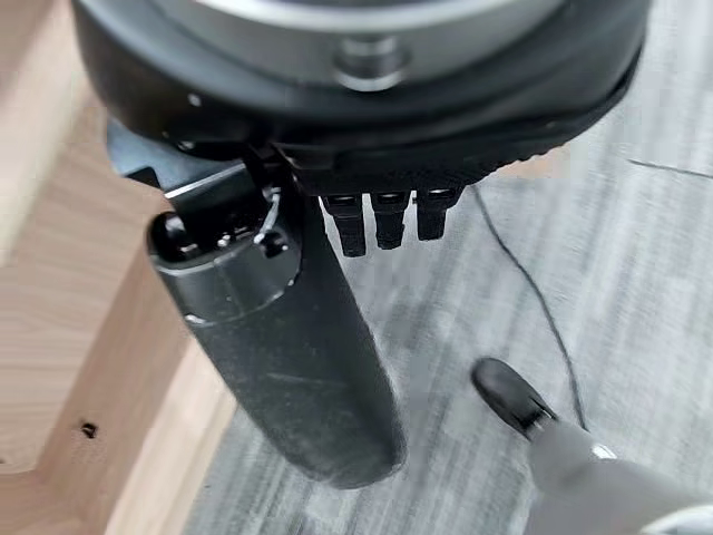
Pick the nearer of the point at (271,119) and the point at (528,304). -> point at (271,119)
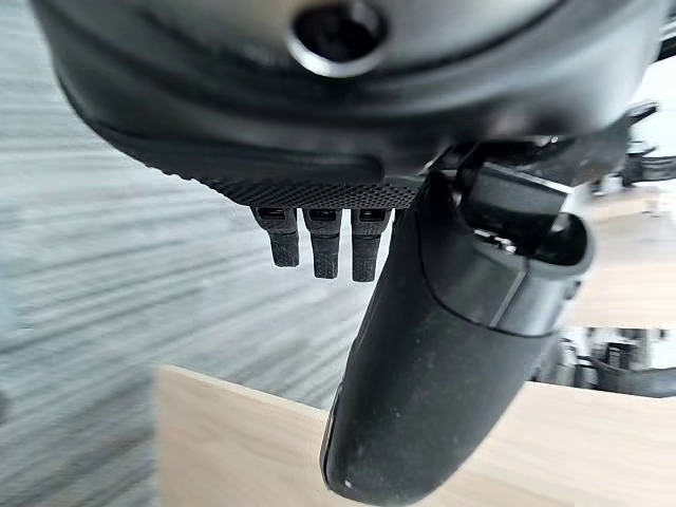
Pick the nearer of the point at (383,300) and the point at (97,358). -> point at (383,300)
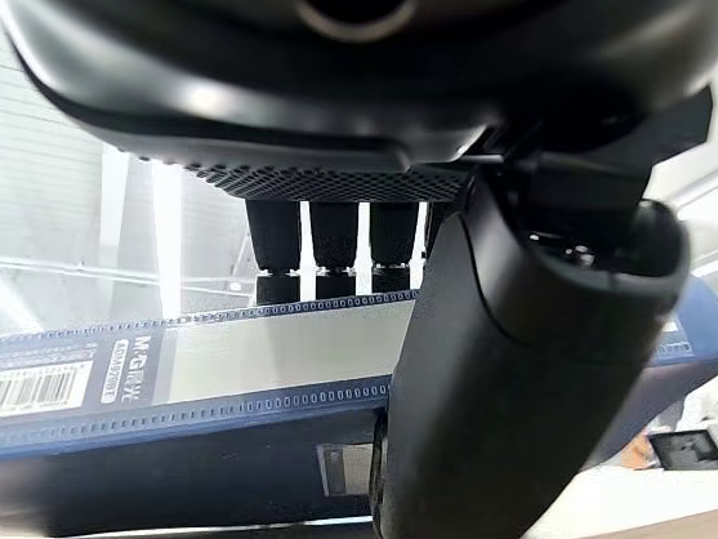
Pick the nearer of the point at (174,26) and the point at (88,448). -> point at (174,26)
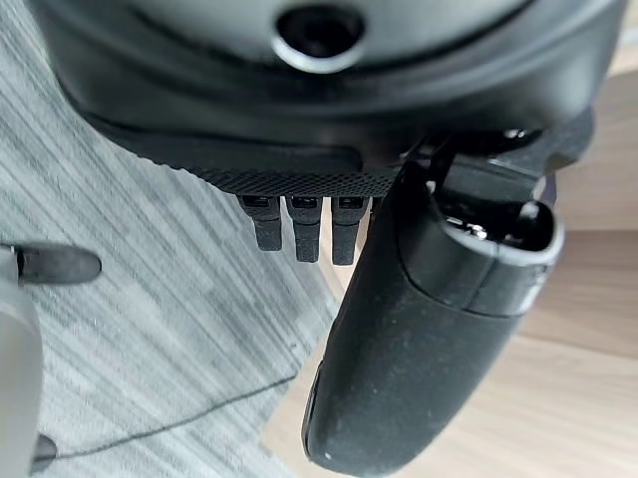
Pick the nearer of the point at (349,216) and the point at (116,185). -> point at (349,216)
